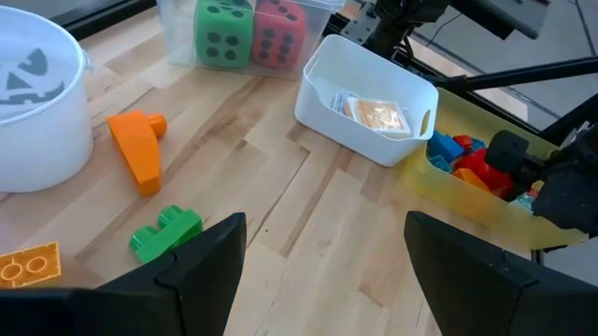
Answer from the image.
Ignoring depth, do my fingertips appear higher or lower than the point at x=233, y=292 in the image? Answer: higher
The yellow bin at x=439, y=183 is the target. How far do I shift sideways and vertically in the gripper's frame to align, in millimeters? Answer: right 180 millimetres, then down 104 millimetres
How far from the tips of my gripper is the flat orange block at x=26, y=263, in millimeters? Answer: 293 millimetres
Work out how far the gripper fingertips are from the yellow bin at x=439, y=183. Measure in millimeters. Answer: 358 millimetres
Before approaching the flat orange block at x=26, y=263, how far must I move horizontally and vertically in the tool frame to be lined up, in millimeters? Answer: left 246 millimetres, then down 107 millimetres
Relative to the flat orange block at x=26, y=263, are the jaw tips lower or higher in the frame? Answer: higher
